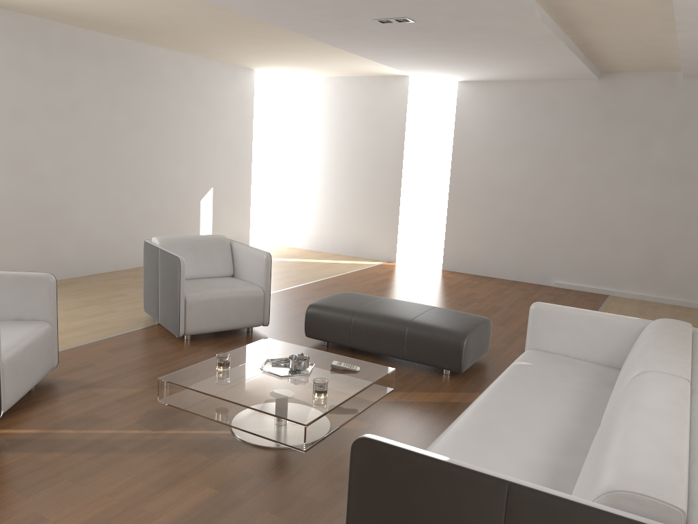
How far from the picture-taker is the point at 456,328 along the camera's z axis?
415 centimetres

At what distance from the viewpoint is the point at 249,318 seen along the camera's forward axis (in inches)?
189

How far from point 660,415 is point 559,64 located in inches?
201

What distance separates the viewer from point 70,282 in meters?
6.30

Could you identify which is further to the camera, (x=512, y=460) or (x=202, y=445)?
(x=202, y=445)

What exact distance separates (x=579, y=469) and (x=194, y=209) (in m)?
6.58

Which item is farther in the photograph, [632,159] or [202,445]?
[632,159]

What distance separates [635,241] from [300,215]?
473 centimetres

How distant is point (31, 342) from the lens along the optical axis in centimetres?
333

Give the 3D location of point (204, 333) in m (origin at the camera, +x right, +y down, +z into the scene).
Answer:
(-1.10, 0.54, 4.62)

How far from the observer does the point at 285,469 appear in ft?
9.24

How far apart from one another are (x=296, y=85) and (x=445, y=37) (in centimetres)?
431

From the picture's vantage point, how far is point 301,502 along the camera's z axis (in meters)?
2.56

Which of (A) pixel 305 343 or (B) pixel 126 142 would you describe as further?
(B) pixel 126 142

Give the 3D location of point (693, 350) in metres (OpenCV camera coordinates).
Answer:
(1.63, 0.42, 2.85)

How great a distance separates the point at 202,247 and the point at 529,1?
10.3 ft

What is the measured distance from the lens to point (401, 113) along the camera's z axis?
8.36 m

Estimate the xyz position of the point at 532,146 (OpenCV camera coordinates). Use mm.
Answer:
(2283, -1441, 7539)

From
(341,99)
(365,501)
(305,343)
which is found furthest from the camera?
(341,99)

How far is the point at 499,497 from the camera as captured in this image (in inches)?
61.2

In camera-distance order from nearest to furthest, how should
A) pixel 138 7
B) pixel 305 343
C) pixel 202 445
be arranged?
pixel 202 445 → pixel 305 343 → pixel 138 7

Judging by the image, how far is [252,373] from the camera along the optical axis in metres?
3.18

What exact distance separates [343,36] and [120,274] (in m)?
3.60
